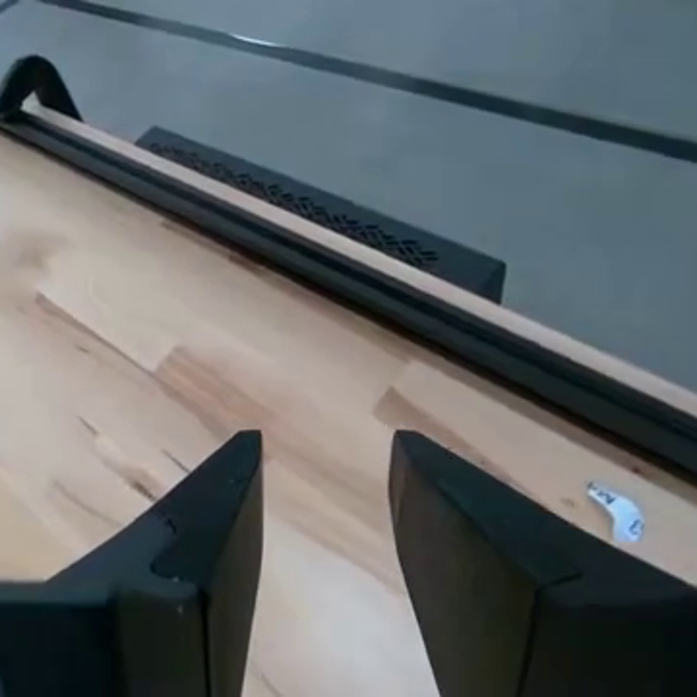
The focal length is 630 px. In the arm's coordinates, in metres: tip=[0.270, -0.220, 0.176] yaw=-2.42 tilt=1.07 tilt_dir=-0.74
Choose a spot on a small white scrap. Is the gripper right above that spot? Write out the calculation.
Small white scrap: pixel (620, 506)
Going straight down, the gripper lands at: (394, 692)
Gap right in the picture ~ 0.104 m
Gap up in the picture ~ 0.065 m
Picture right, in the arm's axes = (cos(yaw), sin(yaw)) = (cos(-2.42), sin(-2.42)) = (-0.751, -0.661)
Picture up, in the arm's axes = (-sin(yaw), cos(yaw)) = (0.661, -0.751)
Move = gap right * picture right + gap up * picture up = 0.104 * (-0.751, -0.661) + 0.065 * (0.661, -0.751) = (-0.035, -0.118) m
Goal = tip + move = (0.270, -0.220) + (-0.035, -0.118) = (0.235, -0.338) m
Distance to move = sqrt((-0.035)**2 + (-0.118)**2) = 0.123 m
Lined up (within 0.02 m)? 0.123 >= 0.02, so no
